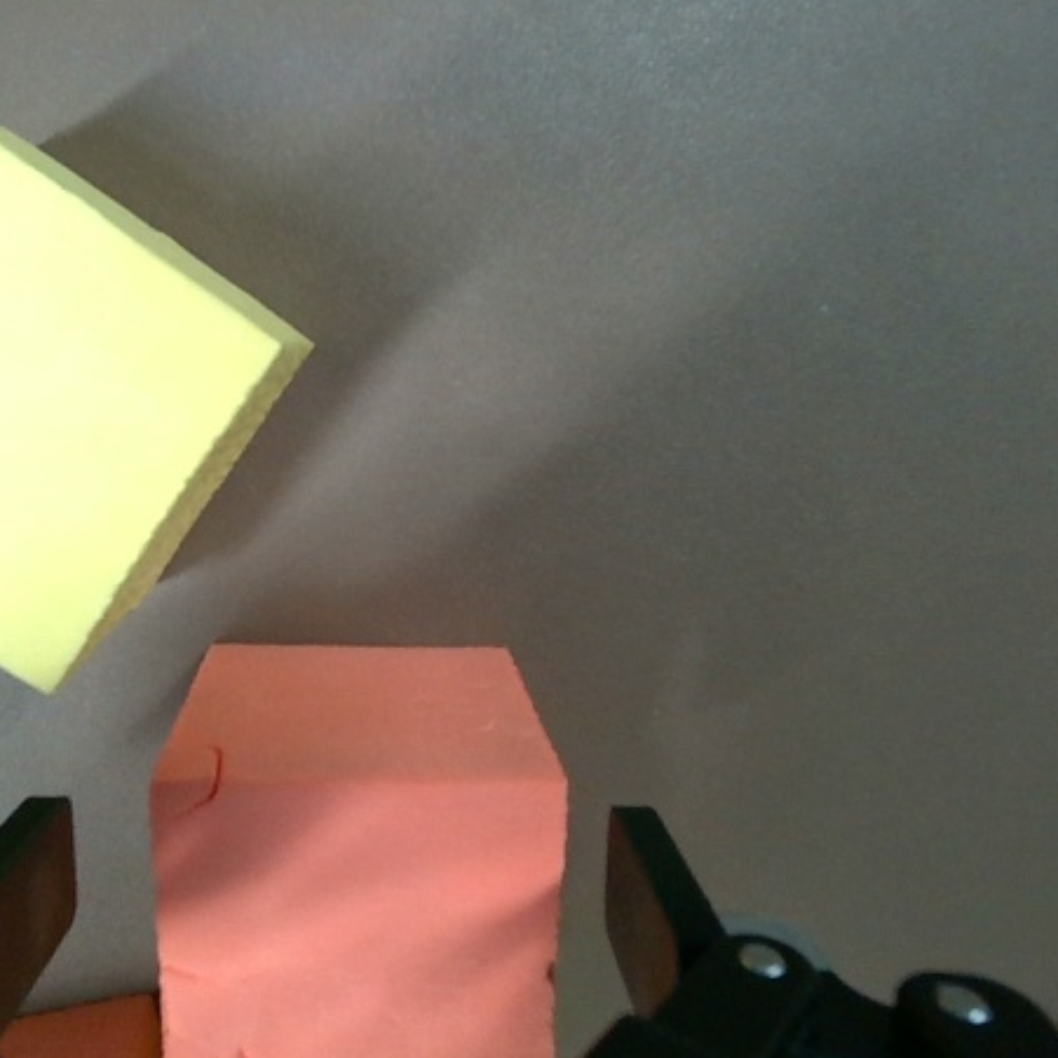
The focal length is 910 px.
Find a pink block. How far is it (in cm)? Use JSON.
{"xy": [357, 803], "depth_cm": 13.5}
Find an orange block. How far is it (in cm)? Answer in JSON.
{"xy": [113, 1028], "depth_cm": 19.9}
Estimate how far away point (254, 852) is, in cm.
13.5
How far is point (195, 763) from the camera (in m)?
0.138
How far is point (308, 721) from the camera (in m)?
0.154
